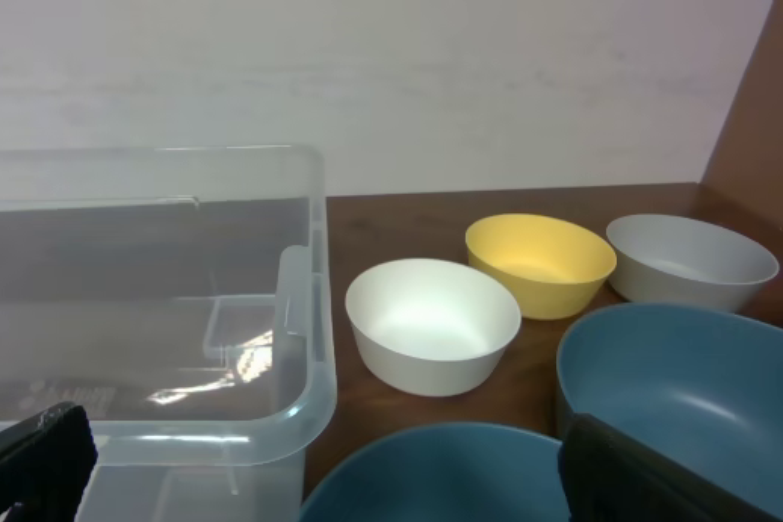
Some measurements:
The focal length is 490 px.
(1) Compute the lateral displacement of the dark blue round plastic bowl at (x=688, y=375) from the center of the fingertips. I need it in cm. Tell me briefly.
Solution: 24.8 cm to the right, approximately.
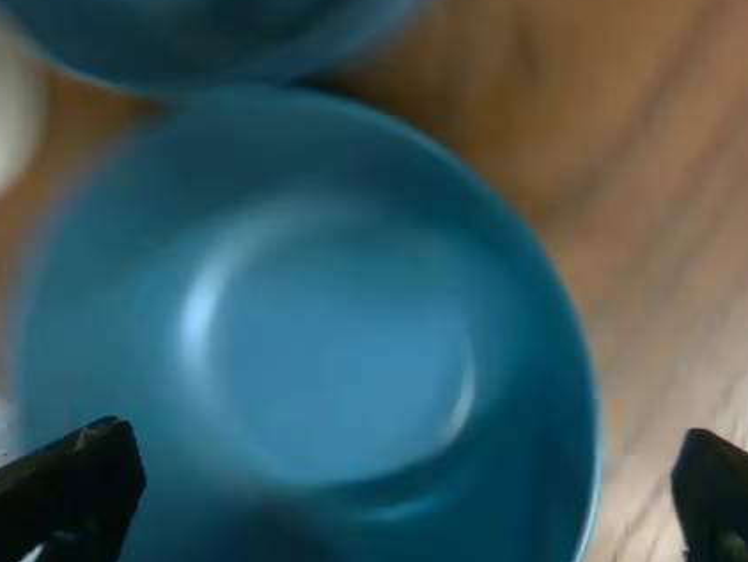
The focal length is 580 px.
(2) Compute the lateral displacement of the blue bowl at (x=291, y=302) from the center of the fingertips. I need it in cm. Tell me briefly.
Solution: 4.0 cm to the left, approximately.
